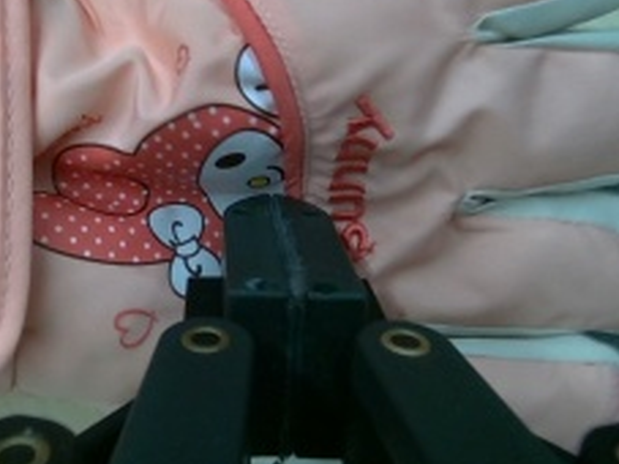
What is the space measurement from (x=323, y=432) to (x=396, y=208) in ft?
0.128

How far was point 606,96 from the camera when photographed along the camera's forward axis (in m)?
0.097

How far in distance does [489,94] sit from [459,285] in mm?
32

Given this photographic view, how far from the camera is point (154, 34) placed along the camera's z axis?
3.07 inches

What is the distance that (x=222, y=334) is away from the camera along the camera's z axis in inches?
2.70

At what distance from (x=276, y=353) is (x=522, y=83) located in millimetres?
55

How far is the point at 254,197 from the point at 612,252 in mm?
58

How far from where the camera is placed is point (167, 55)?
0.258 ft

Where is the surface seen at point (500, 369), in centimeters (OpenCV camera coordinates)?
(3.0, 2.2, 10.3)

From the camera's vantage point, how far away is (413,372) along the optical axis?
0.068 metres

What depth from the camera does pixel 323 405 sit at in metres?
0.077

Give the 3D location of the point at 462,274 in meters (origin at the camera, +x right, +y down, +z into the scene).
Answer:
(0.025, 0.007, 0.104)

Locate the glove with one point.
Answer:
(181, 88)

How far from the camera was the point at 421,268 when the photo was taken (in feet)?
0.341

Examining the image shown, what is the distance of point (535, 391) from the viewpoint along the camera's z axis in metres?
0.102
